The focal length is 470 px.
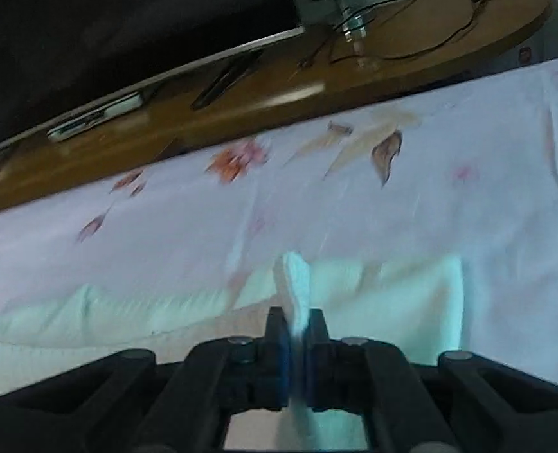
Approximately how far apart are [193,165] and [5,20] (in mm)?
767

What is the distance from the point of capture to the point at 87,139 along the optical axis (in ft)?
3.370

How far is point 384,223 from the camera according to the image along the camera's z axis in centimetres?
31.7

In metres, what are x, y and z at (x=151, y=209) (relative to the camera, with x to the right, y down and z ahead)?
(-0.123, -0.016, 0.450)

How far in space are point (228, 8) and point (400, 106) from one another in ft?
1.758

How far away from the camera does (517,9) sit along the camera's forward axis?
73.2cm

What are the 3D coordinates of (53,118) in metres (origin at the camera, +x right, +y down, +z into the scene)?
(-0.541, -0.252, 1.036)

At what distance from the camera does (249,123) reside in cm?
78.2

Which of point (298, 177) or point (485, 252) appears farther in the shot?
point (298, 177)

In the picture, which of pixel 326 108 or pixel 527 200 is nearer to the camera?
pixel 527 200

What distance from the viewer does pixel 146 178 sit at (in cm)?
50.9

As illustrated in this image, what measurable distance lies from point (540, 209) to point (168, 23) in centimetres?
79.9

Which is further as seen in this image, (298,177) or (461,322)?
(298,177)

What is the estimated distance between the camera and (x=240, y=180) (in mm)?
429

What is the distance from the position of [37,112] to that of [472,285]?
108.5 cm

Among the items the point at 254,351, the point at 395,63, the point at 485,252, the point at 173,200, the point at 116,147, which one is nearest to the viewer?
the point at 254,351

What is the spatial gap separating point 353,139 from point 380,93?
1.093ft

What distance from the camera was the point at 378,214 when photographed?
1.073 feet

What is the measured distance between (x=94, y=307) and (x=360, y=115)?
288mm

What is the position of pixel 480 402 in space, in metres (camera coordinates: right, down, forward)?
(0.033, 0.029, 0.070)

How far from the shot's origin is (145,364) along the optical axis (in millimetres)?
87

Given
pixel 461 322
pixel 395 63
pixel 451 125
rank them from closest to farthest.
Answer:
pixel 461 322, pixel 451 125, pixel 395 63

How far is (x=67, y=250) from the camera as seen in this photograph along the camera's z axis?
452mm
